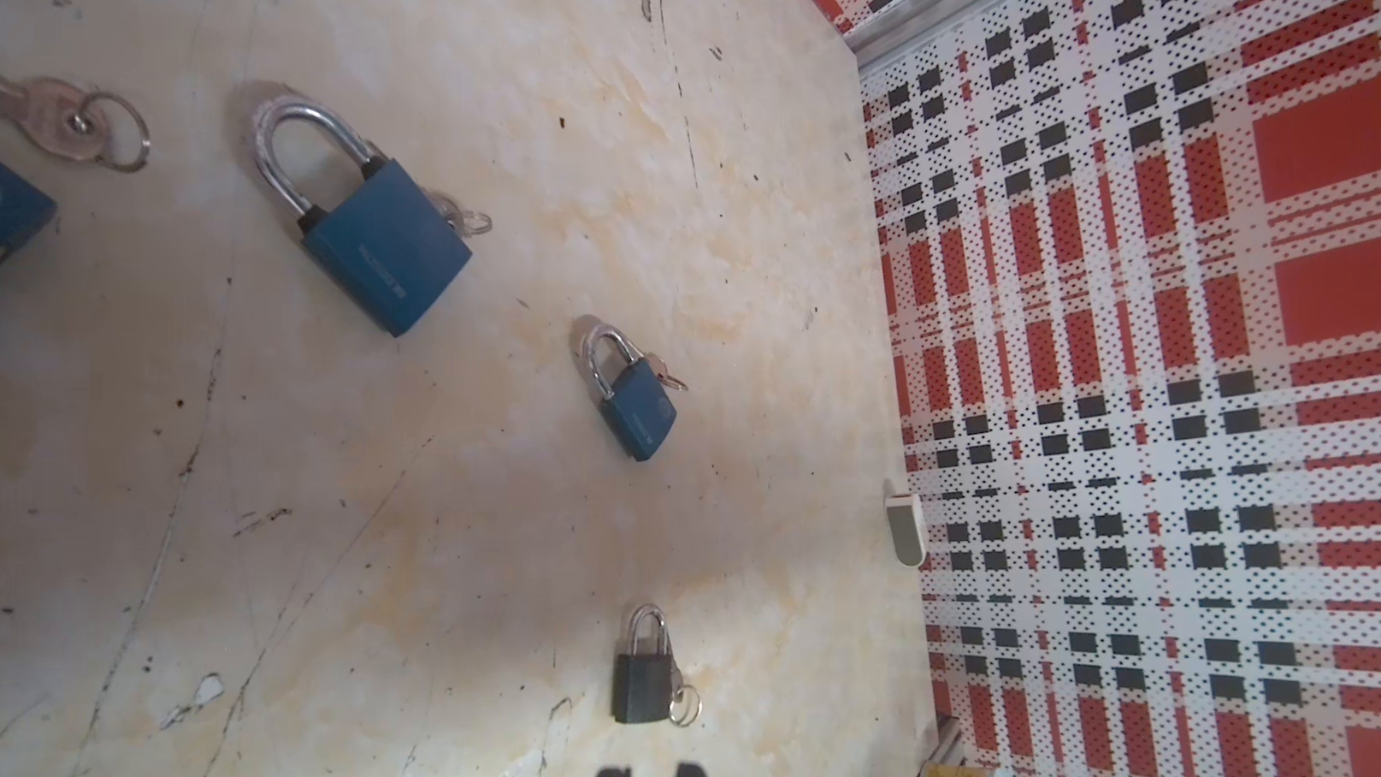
Does a push to the left in the image carry the key near <57, 112> away from or toward the padlock near <388, 248>? away from
To push the padlock near <388, 248> toward the key near <57, 112>, should I put my hand on the right or left side of the padlock near <388, 248>, as seen from the camera? right
